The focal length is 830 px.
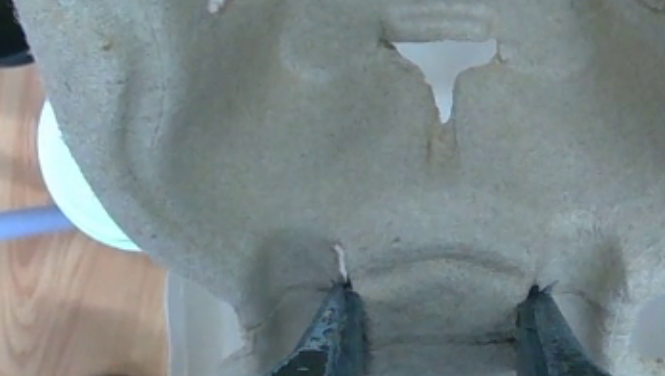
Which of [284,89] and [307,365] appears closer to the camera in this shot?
[307,365]

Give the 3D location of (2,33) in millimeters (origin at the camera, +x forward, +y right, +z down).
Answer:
(379, -139, -66)

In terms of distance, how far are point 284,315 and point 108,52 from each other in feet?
0.168

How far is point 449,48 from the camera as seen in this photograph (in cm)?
14.1

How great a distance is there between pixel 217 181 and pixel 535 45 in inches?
2.20

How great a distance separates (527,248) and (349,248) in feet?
0.095

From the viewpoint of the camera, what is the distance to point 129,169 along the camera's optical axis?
122 millimetres

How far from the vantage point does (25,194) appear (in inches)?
18.80

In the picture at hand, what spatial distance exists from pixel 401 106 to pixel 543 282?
0.038 meters

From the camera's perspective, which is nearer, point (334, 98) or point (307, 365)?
point (307, 365)

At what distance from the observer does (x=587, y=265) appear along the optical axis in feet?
0.434

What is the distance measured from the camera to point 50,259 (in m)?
0.477

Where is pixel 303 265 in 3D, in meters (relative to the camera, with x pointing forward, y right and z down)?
(0.137, -0.004, 0.013)

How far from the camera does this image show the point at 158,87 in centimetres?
11.4

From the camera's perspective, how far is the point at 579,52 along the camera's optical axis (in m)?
0.131

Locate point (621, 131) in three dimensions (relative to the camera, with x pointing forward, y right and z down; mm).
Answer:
(126, 46, -9)

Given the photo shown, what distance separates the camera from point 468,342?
5.43 inches

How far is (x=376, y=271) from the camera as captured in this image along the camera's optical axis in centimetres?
13.5

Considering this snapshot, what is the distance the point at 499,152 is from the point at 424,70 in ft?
0.066

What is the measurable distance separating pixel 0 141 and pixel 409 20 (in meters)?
0.388
